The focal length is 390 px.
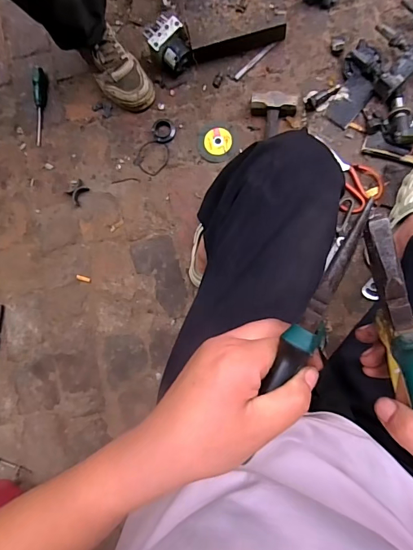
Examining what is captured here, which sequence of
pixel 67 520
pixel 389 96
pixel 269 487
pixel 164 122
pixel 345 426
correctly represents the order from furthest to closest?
pixel 164 122, pixel 389 96, pixel 345 426, pixel 269 487, pixel 67 520

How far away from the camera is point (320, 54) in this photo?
2.937 feet

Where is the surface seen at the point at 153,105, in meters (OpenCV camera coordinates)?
(-0.129, -0.416, 0.948)

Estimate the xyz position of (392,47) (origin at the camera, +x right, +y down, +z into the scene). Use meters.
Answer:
(0.412, -0.505, 0.860)

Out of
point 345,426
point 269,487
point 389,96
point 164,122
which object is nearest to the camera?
point 269,487

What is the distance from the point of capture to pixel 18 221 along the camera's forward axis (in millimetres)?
995

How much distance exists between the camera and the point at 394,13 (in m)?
0.86

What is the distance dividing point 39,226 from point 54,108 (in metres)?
0.30

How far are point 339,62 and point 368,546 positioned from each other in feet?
3.08

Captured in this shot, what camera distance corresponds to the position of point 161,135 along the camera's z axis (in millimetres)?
943

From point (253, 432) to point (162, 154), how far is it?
0.83 meters

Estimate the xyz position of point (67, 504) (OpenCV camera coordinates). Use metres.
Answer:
(-0.088, 0.146, 0.246)

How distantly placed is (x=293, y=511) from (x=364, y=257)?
26.41 inches

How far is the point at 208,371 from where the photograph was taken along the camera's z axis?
0.23 m

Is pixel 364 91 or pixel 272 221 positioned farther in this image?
pixel 364 91

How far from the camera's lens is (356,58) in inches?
33.00

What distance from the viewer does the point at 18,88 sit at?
39.05 inches

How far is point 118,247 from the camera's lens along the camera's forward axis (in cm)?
95.4

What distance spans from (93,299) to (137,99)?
49.2 cm

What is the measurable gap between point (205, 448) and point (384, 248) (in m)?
0.15

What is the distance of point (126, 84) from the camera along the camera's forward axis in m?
0.91

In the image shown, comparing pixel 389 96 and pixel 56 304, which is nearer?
pixel 389 96
